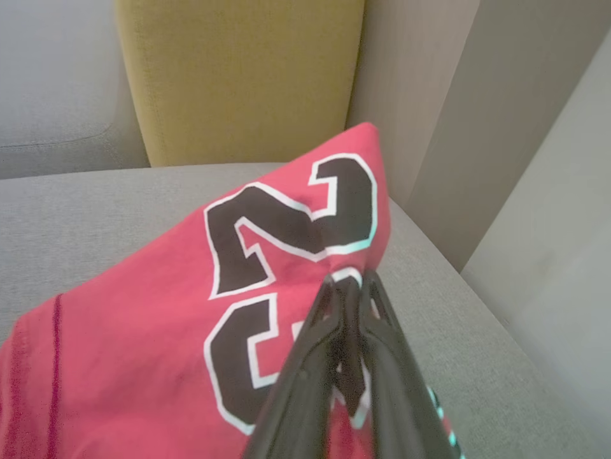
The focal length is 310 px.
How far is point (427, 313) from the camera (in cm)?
26.0
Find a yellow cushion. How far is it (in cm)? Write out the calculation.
Location: (240, 64)
Opposite edges: (130, 83), (351, 83)
Span in pixels = 351 − 130 = 221 px
Real span ≈ 30.1 cm
Distance = focal length × real span ÷ span in pixels = 310 × 30.1 ÷ 221 = 42.2 cm
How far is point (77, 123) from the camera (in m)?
0.43
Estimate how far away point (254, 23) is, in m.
0.36
